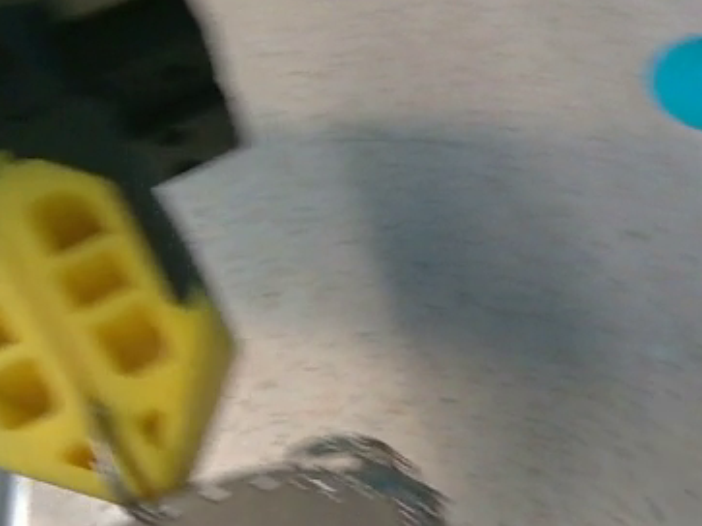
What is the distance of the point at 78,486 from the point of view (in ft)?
0.442

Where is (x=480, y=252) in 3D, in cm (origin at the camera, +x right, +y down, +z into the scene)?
(6.4, -0.5, 36.6)

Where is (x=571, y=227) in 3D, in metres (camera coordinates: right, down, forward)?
(0.109, -0.018, 0.366)

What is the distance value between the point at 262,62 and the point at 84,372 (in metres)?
0.363

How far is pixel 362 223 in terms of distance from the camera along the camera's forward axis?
1.274ft

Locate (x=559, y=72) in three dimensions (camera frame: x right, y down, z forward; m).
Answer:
(0.119, -0.108, 0.426)

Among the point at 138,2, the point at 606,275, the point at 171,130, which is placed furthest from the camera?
the point at 606,275

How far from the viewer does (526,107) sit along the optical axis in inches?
16.34

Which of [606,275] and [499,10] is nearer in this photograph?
[606,275]

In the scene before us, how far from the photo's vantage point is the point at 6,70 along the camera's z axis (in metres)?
0.140

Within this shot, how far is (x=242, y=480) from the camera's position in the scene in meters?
0.139

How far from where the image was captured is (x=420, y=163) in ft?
1.328

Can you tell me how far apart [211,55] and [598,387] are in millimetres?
221

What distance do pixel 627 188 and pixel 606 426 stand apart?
13.0 cm

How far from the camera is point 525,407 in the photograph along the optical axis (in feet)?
1.040

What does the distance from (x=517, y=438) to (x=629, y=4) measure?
286 mm

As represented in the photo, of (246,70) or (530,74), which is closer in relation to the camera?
(530,74)

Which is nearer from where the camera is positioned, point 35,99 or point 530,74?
point 35,99

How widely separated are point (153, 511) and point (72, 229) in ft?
0.172

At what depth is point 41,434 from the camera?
0.134 metres

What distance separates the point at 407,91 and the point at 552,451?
0.226 meters

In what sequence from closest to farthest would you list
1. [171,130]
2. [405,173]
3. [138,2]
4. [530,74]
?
[138,2] < [171,130] < [405,173] < [530,74]

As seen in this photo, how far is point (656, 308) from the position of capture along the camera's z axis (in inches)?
13.07
